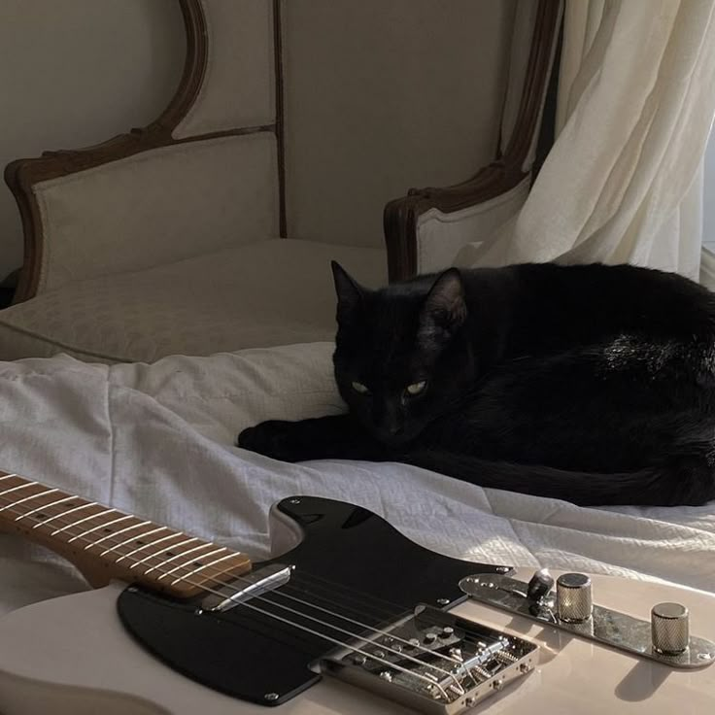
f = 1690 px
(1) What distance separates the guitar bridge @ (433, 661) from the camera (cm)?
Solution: about 87.0 cm
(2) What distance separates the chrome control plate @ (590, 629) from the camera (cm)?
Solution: about 90.3 cm
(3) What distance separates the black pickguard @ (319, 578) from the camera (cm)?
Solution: about 96.5 cm
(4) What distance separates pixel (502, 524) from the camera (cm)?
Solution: about 110.5 cm
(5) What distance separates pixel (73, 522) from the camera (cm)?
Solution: about 102.8 cm
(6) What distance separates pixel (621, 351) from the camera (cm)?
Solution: about 128.7 cm
